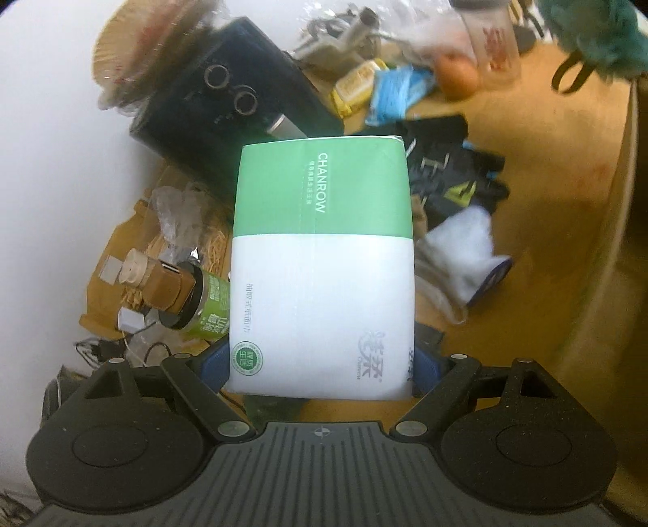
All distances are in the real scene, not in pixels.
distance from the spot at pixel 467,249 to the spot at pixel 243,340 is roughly 0.220 m
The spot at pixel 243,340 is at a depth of 0.124 m.
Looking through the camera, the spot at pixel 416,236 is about 0.307 m away.
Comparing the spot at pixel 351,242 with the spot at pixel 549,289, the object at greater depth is the spot at pixel 549,289.
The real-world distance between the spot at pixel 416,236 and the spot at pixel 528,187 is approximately 0.153 m.
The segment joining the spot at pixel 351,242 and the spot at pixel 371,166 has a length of 0.037 m.
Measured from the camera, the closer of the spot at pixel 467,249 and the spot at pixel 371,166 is the spot at pixel 371,166.
